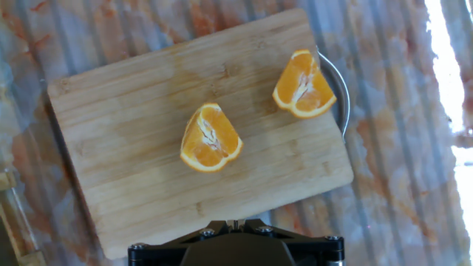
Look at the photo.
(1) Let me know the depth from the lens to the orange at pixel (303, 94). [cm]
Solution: 39.6 centimetres
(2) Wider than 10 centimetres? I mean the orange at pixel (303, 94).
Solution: Nope
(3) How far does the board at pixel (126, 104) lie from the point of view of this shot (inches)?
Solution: 16.5 inches
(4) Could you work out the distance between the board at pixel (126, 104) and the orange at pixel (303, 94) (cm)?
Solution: 21.9 centimetres
